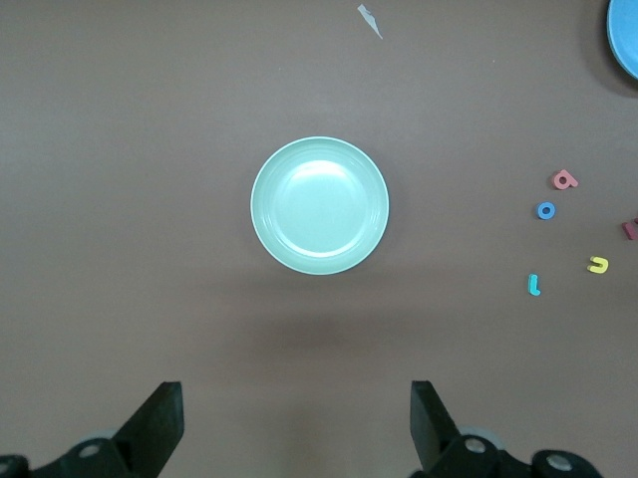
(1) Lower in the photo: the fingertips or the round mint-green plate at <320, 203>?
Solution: The fingertips.
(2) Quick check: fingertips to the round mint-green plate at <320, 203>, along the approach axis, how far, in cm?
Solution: 41.6 cm.
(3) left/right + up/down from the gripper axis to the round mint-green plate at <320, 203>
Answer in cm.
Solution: Right by 0.7 cm / up by 8.5 cm.
